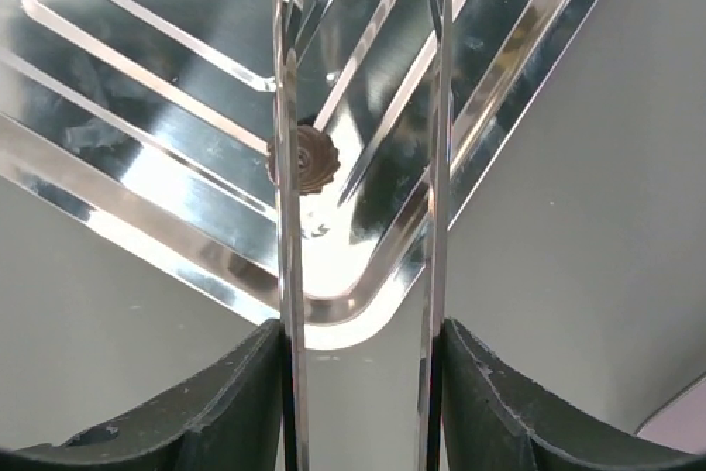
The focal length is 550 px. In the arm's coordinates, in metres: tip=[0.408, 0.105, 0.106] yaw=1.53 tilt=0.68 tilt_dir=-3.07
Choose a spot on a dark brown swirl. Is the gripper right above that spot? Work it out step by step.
Dark brown swirl: pixel (317, 155)
Going straight down, the gripper lands at: (383, 263)
Error right in the picture ≈ -0.026 m
Error up in the picture ≈ 0.045 m
Picture right, in the arm's axes = (cos(yaw), sin(yaw)) = (cos(1.53), sin(1.53)) = (0.041, 0.999)
Picture up, in the arm's axes = (-sin(yaw), cos(yaw)) = (-0.999, 0.041)
Move = error right * picture right + error up * picture up = -0.026 * (0.041, 0.999) + 0.045 * (-0.999, 0.041) = (-0.046, -0.024) m
New position = tip + move = (0.408, 0.105) + (-0.046, -0.024) = (0.362, 0.081) m
Length of the move = sqrt((-0.046)^2 + (-0.024)^2) = 0.052 m
Lined up (within 0.02 m)? 0.052 >= 0.02, so no
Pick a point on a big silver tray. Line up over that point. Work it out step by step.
Big silver tray: pixel (99, 43)
Going straight down, the gripper lands at: (383, 263)
Error right in the picture ≈ -0.115 m
Error up in the picture ≈ 0.089 m
Picture right, in the arm's axes = (cos(yaw), sin(yaw)) = (cos(1.53), sin(1.53)) = (0.041, 0.999)
Picture up, in the arm's axes = (-sin(yaw), cos(yaw)) = (-0.999, 0.041)
Move = error right * picture right + error up * picture up = -0.115 * (0.041, 0.999) + 0.089 * (-0.999, 0.041) = (-0.094, -0.111) m
New position = tip + move = (0.408, 0.105) + (-0.094, -0.111) = (0.314, -0.006) m
Length of the move = sqrt((-0.094)^2 + (-0.111)^2) = 0.145 m
Lined up before the move (within 0.02 m)? 0.145 >= 0.02, so no
